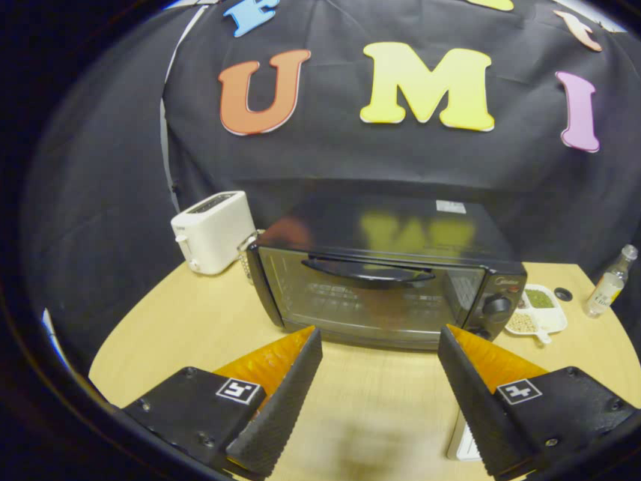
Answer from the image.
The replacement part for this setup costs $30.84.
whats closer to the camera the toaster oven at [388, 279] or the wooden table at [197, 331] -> The toaster oven
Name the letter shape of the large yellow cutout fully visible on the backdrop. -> The letter M
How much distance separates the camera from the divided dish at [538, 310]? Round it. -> Roughly 29 cm
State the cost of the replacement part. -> The replacement part costs $30.84.
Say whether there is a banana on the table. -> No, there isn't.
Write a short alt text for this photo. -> A gripper's view of a tabletop with kitchen appliances in front of a dark backdrop decorated with colorful letters.
